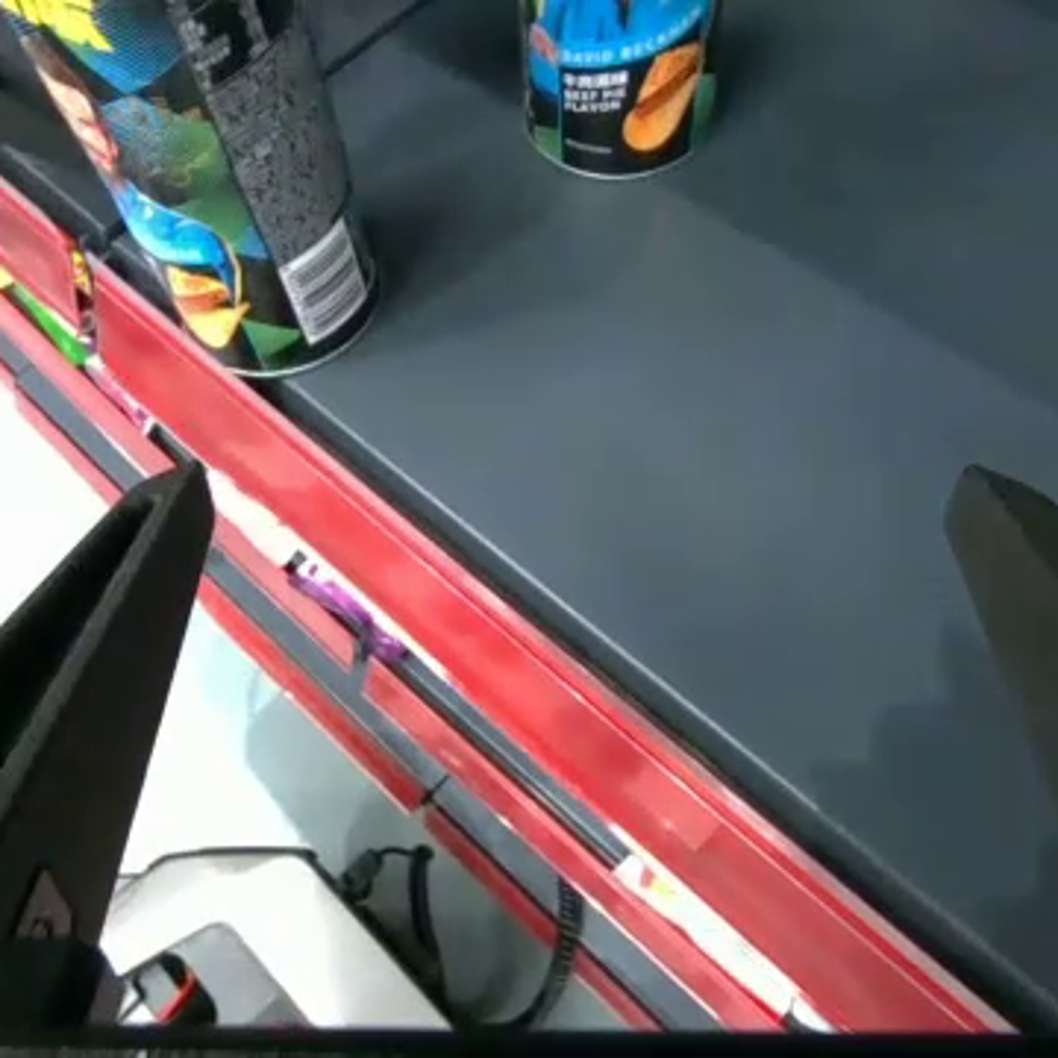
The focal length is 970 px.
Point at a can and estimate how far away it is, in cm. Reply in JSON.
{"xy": [183, 77], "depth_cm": 19.8}
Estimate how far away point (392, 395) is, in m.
0.295
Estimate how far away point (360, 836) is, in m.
1.106
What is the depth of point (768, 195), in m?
0.320
